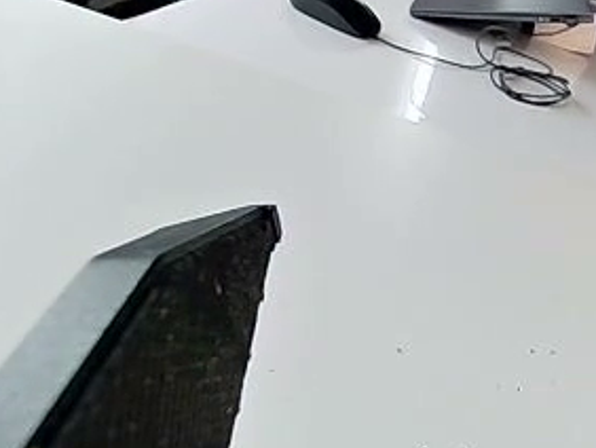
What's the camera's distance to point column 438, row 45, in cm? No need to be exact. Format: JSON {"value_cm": 71}
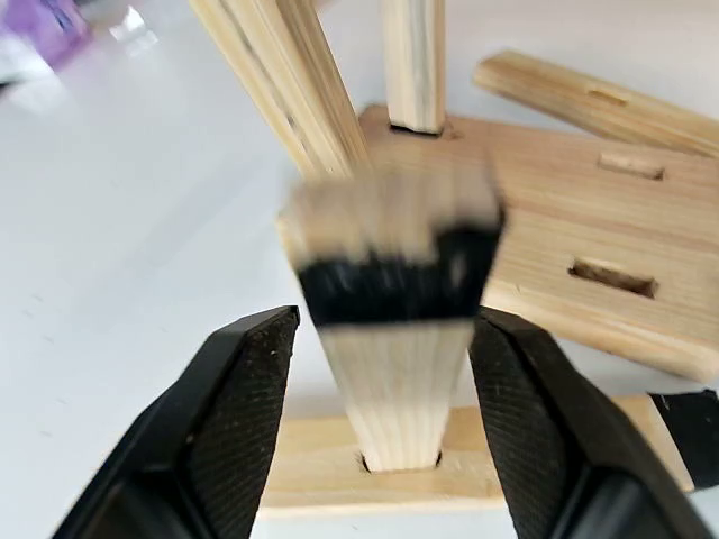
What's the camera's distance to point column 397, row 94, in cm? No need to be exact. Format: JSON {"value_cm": 22}
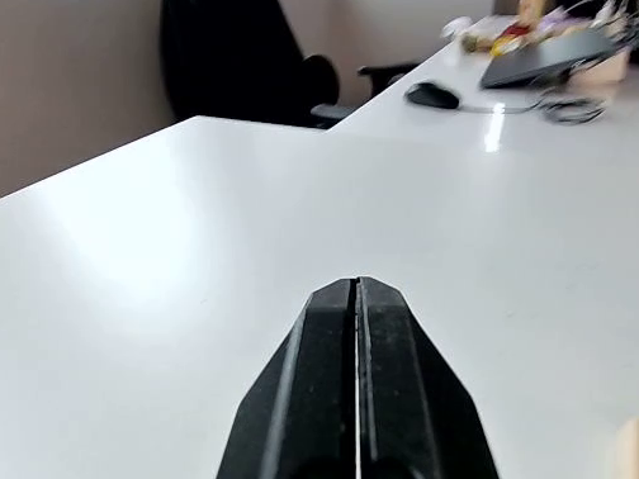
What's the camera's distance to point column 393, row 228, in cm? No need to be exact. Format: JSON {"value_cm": 36}
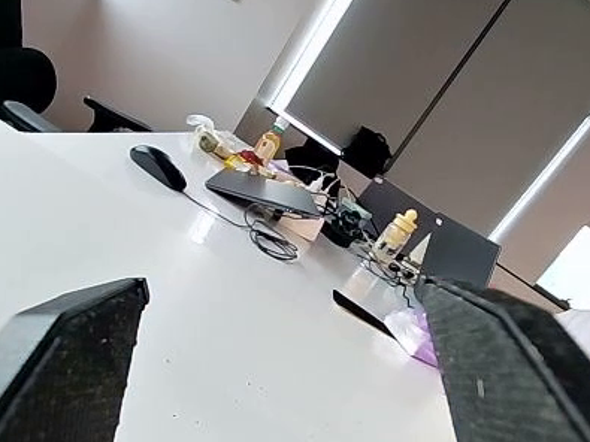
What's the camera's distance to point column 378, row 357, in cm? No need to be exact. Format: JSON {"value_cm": 60}
